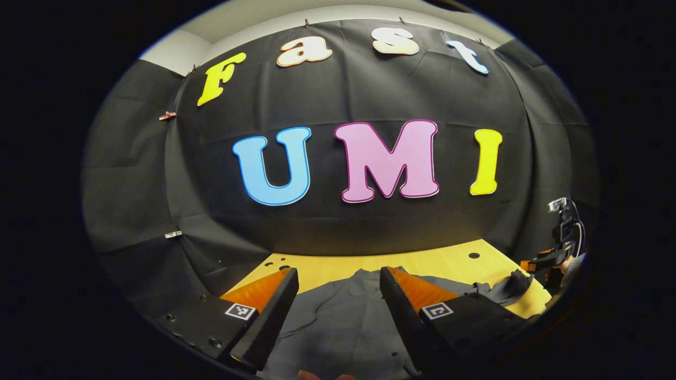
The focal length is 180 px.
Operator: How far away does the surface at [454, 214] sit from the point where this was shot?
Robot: Approximately 59.5 centimeters.
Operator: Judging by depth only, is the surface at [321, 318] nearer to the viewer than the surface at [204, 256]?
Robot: Yes.
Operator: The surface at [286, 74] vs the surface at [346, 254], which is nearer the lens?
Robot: The surface at [286, 74].
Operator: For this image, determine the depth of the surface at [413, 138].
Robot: Approximately 53.1 centimeters.
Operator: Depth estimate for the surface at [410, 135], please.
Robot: Approximately 53.0 centimeters.
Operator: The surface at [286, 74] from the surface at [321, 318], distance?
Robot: Approximately 96.6 centimeters.
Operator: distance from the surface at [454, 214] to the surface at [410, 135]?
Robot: Approximately 40.4 centimeters.
